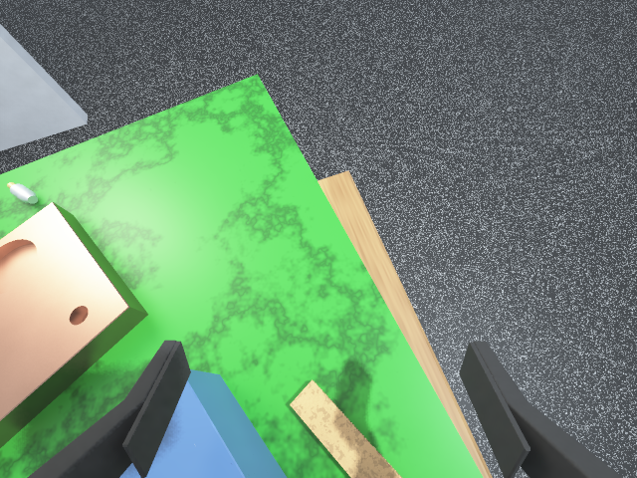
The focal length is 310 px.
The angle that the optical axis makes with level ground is 62°.
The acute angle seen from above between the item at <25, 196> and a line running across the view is 31°.
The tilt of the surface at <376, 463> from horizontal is 0°.
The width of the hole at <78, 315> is 11 mm.
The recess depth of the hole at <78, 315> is 9 mm.
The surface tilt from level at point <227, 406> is 90°.
